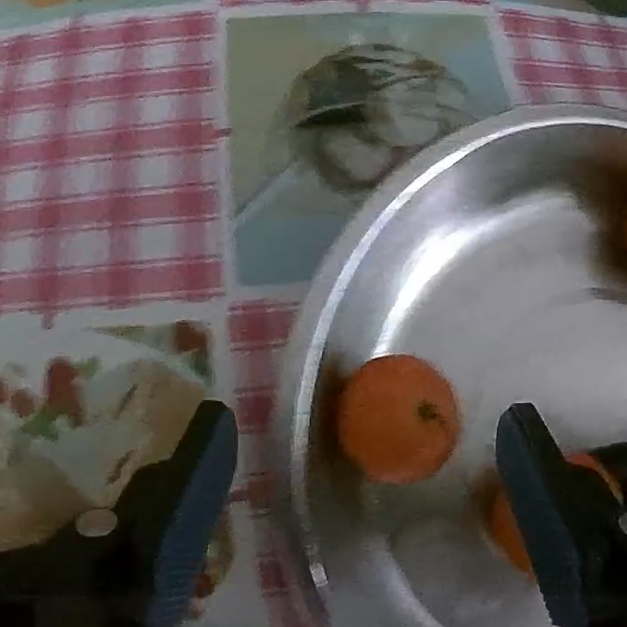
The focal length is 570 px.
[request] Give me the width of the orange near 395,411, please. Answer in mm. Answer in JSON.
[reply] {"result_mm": 34}
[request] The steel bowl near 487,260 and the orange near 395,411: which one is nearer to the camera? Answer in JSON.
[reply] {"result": "orange"}
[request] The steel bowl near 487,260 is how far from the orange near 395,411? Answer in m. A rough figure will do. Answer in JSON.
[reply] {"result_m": 0.07}
